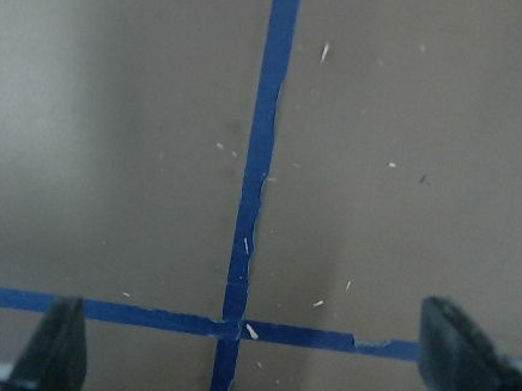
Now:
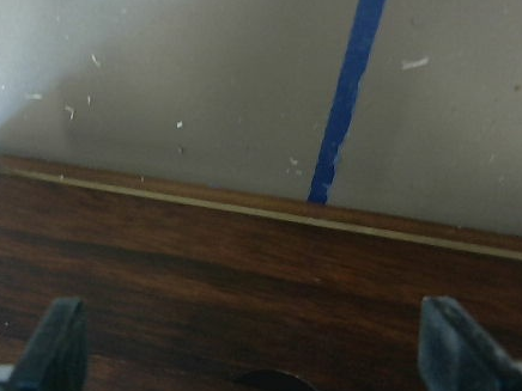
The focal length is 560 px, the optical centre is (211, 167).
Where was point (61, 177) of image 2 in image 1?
out of view
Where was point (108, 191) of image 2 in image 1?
out of view
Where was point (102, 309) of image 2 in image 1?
out of view
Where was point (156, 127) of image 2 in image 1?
out of view
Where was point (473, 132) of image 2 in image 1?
out of view
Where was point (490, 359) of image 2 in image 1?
on the gripper
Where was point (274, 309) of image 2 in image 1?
out of view
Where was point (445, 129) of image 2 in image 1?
out of view
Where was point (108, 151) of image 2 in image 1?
out of view
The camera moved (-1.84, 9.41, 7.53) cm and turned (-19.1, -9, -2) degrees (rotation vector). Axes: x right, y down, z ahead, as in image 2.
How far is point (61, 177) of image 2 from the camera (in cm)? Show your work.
Same point in image 1: out of view, so can't triangulate
Estimated depth: about 28.2 cm
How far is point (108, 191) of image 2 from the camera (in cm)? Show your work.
Same point in image 1: out of view, so can't triangulate
Estimated depth: about 27.6 cm
